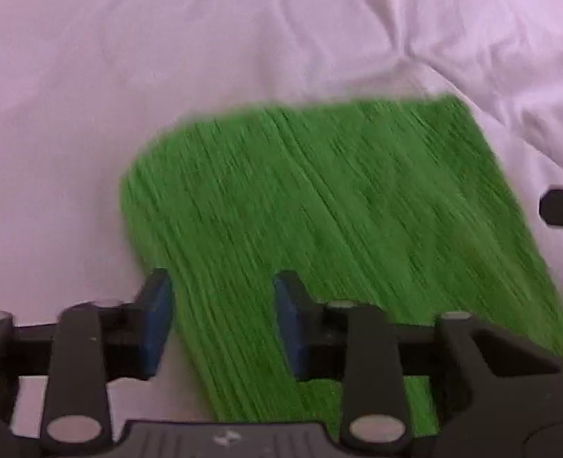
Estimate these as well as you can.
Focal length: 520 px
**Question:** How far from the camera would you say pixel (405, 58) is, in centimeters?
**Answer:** 50.0 centimeters

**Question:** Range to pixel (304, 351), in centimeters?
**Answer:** 10.1 centimeters

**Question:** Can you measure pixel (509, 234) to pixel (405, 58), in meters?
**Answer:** 0.297 meters

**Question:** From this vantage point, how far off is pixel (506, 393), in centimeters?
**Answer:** 7.0 centimeters

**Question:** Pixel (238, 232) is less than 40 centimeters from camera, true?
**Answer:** yes

